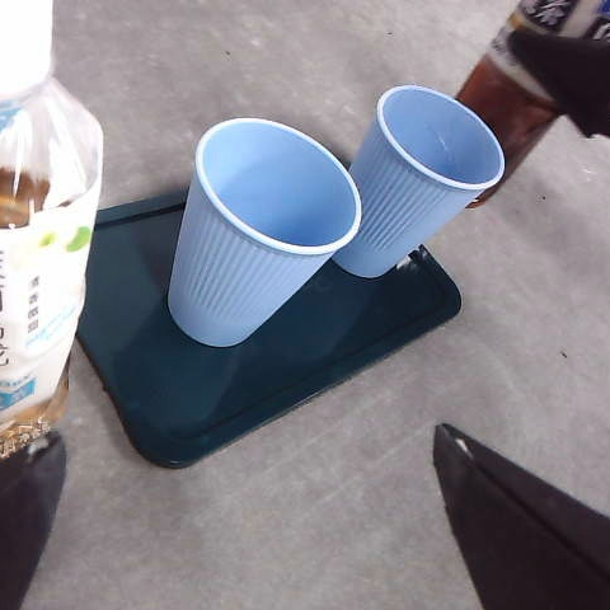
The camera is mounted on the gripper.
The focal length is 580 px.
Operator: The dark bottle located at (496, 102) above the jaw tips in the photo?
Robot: Yep.
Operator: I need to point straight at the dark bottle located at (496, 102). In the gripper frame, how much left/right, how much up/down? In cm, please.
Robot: Move 16.1 centimeters right and 6.3 centimeters up.
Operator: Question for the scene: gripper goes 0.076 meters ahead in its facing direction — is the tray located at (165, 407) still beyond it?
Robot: Yep
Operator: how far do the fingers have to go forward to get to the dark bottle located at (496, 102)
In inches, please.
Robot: About 11.9 inches, forward only.
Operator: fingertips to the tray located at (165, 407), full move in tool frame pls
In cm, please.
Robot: It's 4.6 centimeters left, 8.7 centimeters down and 16.3 centimeters forward in the gripper's frame.
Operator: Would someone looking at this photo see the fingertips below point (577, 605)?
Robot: Nope.
